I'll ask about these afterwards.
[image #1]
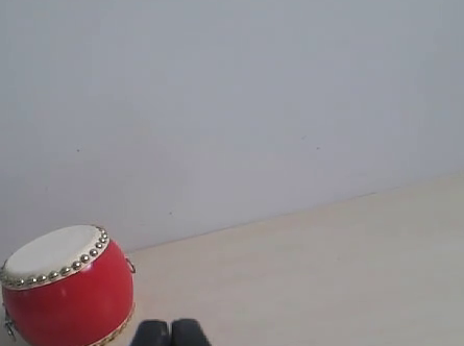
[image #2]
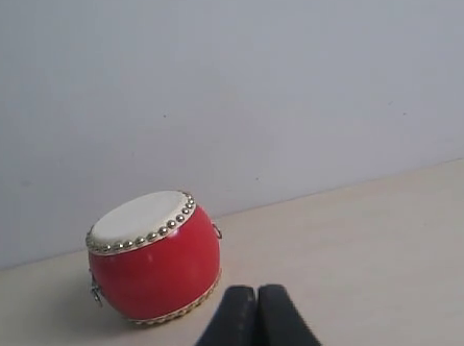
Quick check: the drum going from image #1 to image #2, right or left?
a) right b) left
a)
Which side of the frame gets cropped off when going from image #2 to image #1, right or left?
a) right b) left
b)
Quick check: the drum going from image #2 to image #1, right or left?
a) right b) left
b)
